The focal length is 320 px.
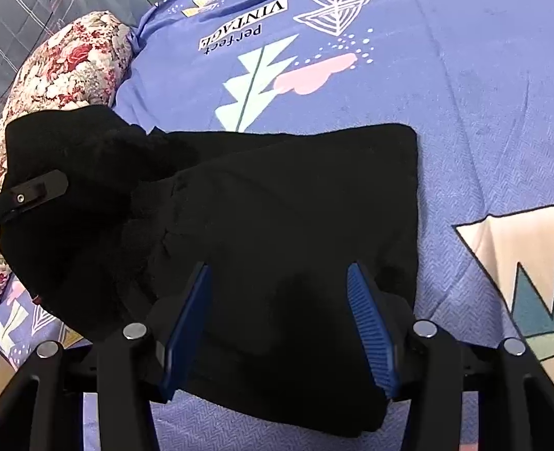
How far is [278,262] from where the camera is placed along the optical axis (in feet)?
0.56

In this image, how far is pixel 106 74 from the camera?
56.1cm

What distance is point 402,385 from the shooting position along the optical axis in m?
0.07

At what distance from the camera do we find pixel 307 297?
0.15 metres

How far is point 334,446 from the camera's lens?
0.11m

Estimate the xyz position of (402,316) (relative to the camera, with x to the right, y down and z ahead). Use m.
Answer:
(0.037, 0.028, 0.087)

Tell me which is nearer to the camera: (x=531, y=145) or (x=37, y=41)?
(x=531, y=145)

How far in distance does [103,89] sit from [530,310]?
741mm

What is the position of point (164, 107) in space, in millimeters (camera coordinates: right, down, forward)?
(-164, -165, 414)

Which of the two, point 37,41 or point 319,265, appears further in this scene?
point 37,41

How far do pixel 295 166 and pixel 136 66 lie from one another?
560mm

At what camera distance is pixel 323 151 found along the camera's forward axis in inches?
7.81

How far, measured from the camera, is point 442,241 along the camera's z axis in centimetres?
15.0

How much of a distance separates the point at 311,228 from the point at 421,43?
205mm

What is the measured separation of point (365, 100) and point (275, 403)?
8.65 inches

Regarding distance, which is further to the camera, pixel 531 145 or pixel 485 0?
pixel 485 0

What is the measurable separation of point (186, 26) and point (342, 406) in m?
0.63

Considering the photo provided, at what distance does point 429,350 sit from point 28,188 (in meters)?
0.22

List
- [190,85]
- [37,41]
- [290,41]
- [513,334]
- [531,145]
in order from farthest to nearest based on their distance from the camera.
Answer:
[37,41] > [190,85] > [290,41] > [531,145] > [513,334]

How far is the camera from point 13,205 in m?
0.15

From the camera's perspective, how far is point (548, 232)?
0.386 ft

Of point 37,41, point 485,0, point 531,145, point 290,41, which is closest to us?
point 531,145

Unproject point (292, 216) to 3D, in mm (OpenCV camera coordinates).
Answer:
(9, -5, 184)
